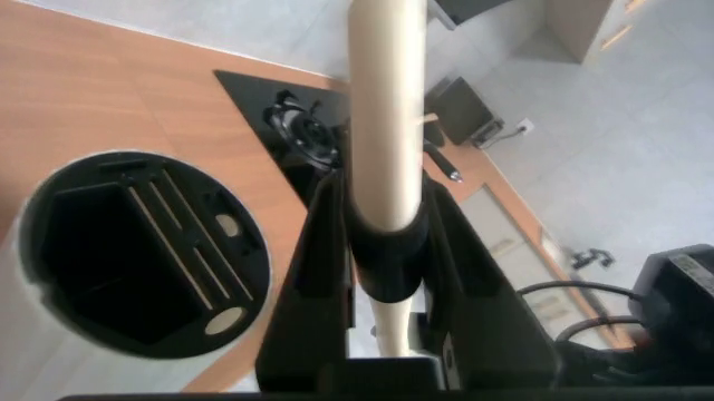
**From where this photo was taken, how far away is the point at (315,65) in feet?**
3.3 feet.

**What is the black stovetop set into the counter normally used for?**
It is used for heating pots and pans to cook food.

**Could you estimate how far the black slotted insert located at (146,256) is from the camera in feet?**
0.7 feet.

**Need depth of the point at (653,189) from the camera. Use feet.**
4.9 feet.

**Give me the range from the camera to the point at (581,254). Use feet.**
5.4 feet.

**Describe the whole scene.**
A black gripper holds a pale, rod-like object up close in a kitchen, seen at a tilted angle. A round, light container with a black slotted insert is on the left, near a wooden countertop with a black stovetop. Farther back are a dark boxy appliance, pale cabinets and a light tiled wall.

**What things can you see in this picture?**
There is a black gripper holding a pale rod-like object, a round container with a black slotted insert, a wooden countertop, a black stovetop, a dark boxy appliance, cabinets and some black cables.

